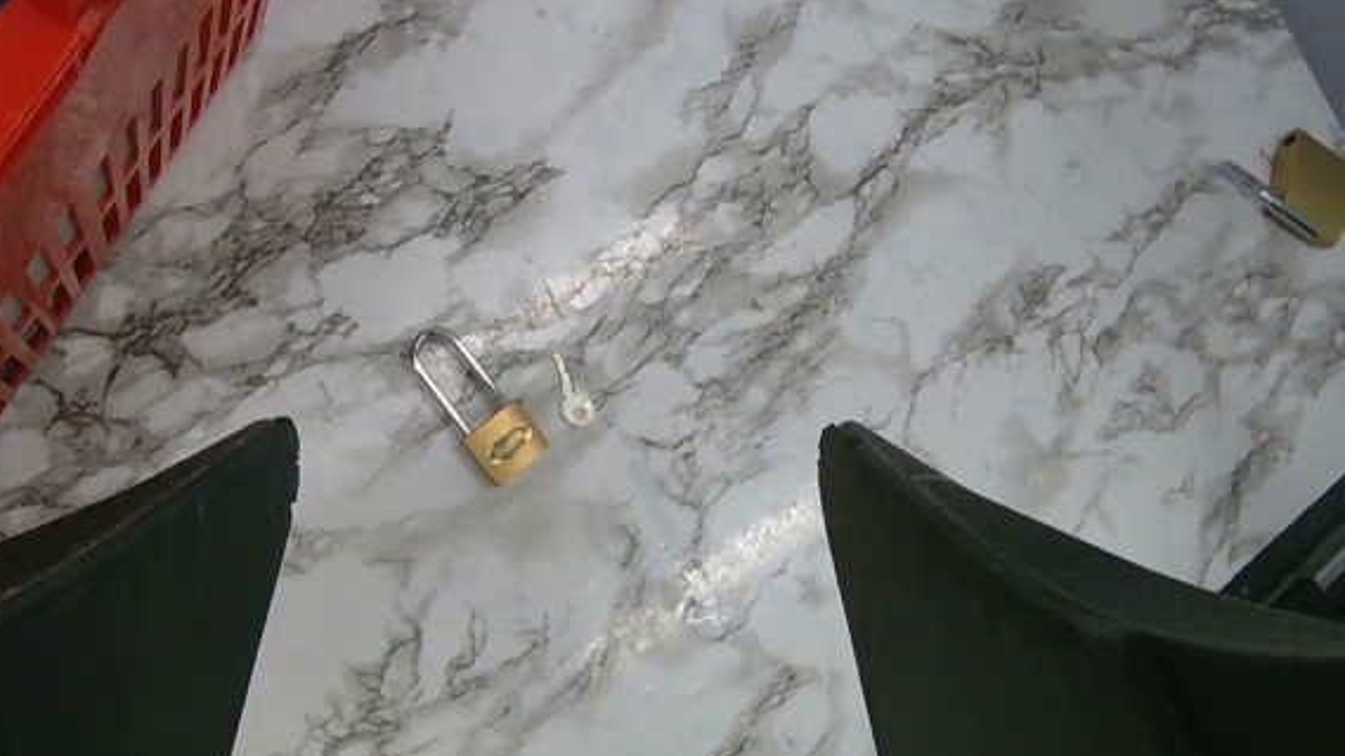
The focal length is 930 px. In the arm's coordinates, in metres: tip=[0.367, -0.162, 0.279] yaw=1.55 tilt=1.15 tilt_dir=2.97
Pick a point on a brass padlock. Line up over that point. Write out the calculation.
Brass padlock: pixel (507, 445)
Spot straight below the gripper: (382, 519)
Error right in the picture ≈ 0.050 m
Error up in the picture ≈ 0.032 m
Picture right, in the arm's axes = (cos(yaw), sin(yaw)) = (cos(1.55), sin(1.55)) = (0.021, 1.000)
Picture up, in the arm's axes = (-sin(yaw), cos(yaw)) = (-1.000, 0.021)
Move = error right × picture right + error up × picture up = 0.050 × (0.021, 1.000) + 0.032 × (-1.000, 0.021) = (-0.031, 0.051) m
Goal = tip + move = (0.367, -0.162) + (-0.031, 0.051) = (0.336, -0.111) m
Distance to move = √((-0.031)² + 0.051²) = 0.060 m
Already lined up (within 0.02 m)? 0.060 ≥ 0.02, so no
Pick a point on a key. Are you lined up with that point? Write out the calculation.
Key: pixel (575, 405)
Spot straight below the gripper: (382, 519)
Error right in the picture ≈ 0.084 m
Error up in the picture ≈ 0.053 m
Picture right, in the arm's axes = (cos(yaw), sin(yaw)) = (cos(1.55), sin(1.55)) = (0.021, 1.000)
Picture up, in the arm's axes = (-sin(yaw), cos(yaw)) = (-1.000, 0.021)
Move = error right × picture right + error up × picture up = 0.084 × (0.021, 1.000) + 0.053 × (-1.000, 0.021) = (-0.051, 0.085) m
Goal = tip + move = (0.367, -0.162) + (-0.051, 0.085) = (0.316, -0.077) m
Distance to move = √((-0.051)² + 0.085²) = 0.099 m
Lined up (within 0.02 m)? 0.099 ≥ 0.02, so no
